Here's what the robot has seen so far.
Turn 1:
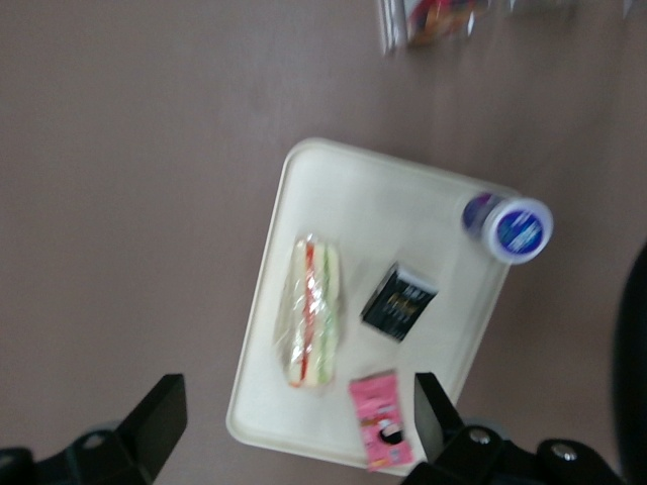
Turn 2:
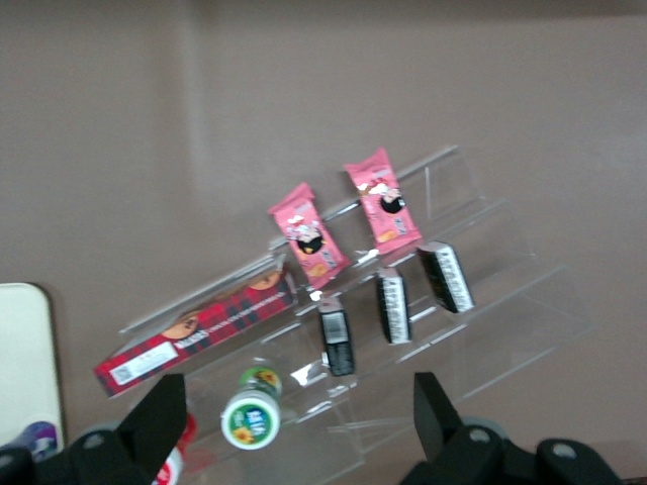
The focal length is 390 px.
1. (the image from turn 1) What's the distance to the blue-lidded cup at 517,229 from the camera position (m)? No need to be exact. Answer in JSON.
{"answer_m": 0.34}
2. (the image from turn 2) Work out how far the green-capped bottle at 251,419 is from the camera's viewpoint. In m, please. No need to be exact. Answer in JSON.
{"answer_m": 0.38}
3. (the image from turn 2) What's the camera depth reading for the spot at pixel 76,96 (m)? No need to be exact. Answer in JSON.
{"answer_m": 0.51}
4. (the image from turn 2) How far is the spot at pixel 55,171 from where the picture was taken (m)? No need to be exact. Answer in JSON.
{"answer_m": 0.52}
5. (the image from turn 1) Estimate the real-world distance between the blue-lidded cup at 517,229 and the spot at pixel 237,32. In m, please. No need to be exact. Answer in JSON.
{"answer_m": 0.32}
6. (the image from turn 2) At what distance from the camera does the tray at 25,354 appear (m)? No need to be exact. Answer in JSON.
{"answer_m": 0.53}
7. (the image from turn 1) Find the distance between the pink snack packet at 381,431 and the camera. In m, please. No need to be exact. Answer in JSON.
{"answer_m": 0.47}
